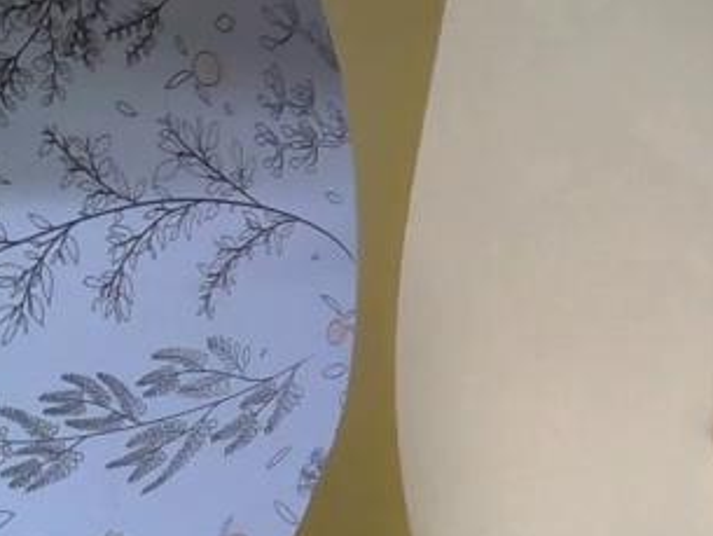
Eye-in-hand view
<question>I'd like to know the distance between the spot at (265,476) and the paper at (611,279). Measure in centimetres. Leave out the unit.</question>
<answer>18.6</answer>
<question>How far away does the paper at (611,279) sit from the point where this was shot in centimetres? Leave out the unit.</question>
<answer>10.3</answer>
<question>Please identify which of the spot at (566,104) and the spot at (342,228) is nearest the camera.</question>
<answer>spot at (566,104)</answer>
